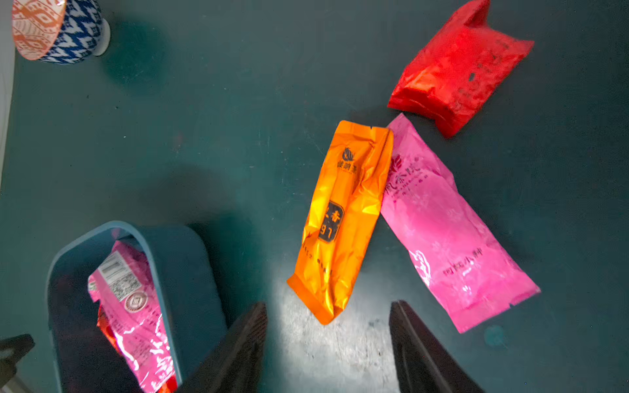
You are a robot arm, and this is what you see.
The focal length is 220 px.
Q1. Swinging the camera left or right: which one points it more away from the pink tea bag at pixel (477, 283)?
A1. left

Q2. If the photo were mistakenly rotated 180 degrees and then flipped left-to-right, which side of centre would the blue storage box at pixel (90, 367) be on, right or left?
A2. left

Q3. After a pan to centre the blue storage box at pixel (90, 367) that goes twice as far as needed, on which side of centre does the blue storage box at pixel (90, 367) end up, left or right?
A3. right

